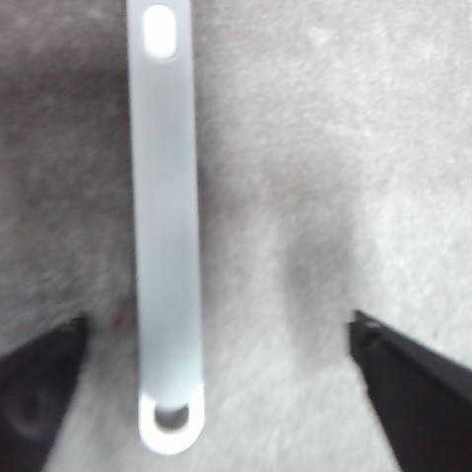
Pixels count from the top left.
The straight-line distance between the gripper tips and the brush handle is 35 millimetres.
